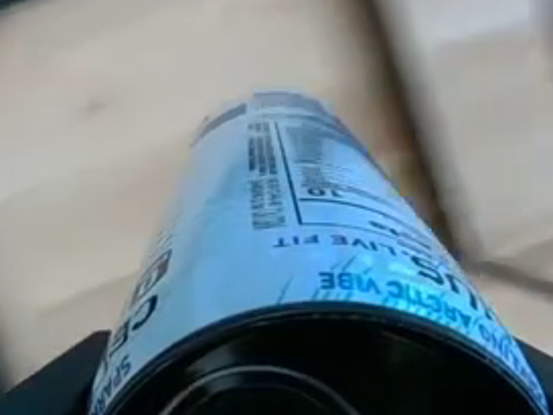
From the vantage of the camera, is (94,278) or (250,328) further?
(94,278)

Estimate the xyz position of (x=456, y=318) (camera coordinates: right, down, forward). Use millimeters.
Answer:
(18, 11, 67)

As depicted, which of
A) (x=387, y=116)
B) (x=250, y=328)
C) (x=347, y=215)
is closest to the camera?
(x=250, y=328)

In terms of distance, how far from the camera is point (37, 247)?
0.359 meters

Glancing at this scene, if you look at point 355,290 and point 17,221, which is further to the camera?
point 17,221

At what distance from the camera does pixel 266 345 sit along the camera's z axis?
0.064 meters

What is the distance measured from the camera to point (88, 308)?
1.195 ft

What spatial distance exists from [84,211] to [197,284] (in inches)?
12.09

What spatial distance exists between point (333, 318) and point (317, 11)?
33.8cm

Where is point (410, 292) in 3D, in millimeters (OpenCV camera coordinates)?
(13, 9, 67)

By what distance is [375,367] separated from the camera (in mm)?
65

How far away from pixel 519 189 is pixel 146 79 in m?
0.208

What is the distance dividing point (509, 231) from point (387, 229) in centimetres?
29.1

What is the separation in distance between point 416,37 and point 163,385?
310mm

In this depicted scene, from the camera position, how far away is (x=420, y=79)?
0.345 metres

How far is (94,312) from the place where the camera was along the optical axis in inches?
14.36

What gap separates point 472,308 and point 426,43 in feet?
0.962

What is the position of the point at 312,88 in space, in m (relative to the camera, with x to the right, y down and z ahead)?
(0.019, -0.067, 0.379)

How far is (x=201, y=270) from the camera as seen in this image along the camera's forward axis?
7.5cm

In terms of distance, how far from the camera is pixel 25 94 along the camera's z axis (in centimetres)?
35.6

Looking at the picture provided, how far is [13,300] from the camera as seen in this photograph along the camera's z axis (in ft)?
1.174

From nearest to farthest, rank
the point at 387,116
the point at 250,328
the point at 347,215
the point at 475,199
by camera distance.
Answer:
the point at 250,328, the point at 347,215, the point at 475,199, the point at 387,116

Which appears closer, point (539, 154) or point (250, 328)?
point (250, 328)
